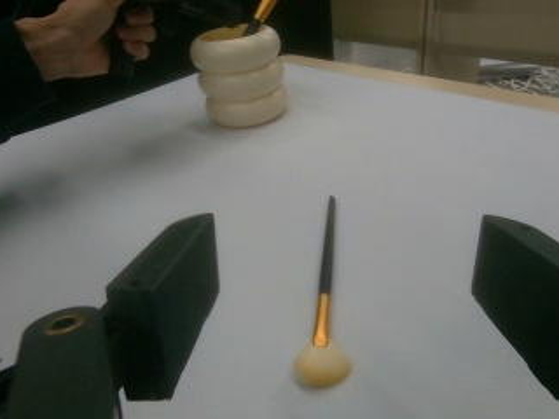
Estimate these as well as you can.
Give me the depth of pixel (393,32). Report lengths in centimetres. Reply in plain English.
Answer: Depth: 176.1 cm.
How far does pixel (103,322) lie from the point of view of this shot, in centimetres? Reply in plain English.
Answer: 6.5 cm, roughly.
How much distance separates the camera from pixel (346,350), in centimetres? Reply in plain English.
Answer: It's roughly 20.7 cm from the lens.
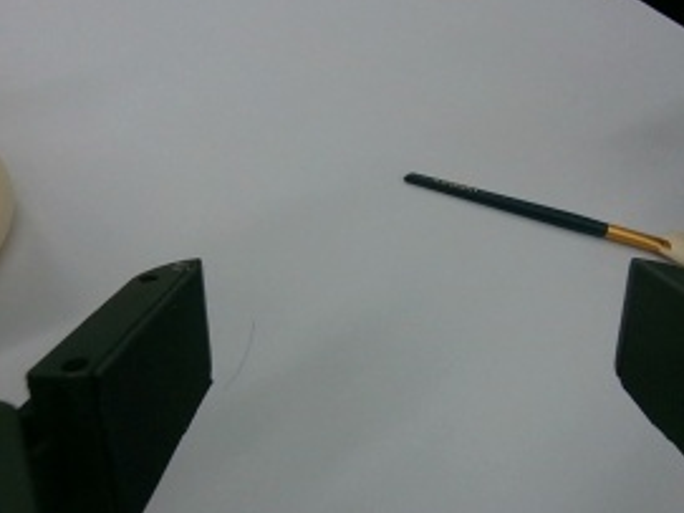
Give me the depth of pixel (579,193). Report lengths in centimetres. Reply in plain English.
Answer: Depth: 30.9 cm.
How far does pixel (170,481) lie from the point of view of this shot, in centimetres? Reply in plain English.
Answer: 18.6 cm, roughly.
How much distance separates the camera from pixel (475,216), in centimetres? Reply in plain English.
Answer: It's roughly 28.4 cm from the lens.
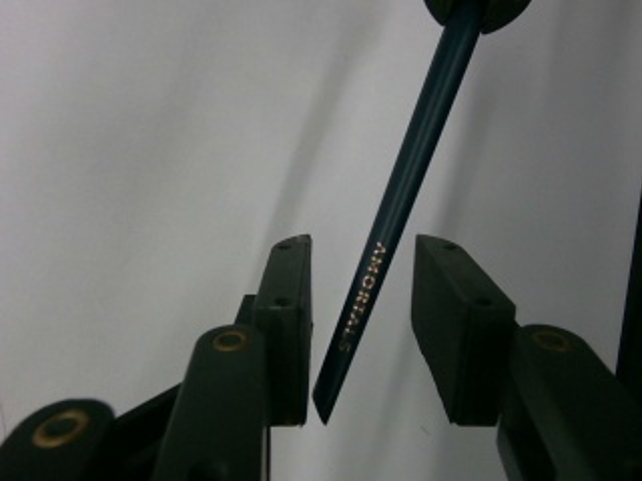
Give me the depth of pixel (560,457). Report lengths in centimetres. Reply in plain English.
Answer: Depth: 5.3 cm.
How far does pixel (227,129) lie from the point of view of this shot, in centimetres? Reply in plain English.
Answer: 17.9 cm, roughly.
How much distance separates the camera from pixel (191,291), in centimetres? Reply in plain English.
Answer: It's roughly 16.3 cm from the lens.
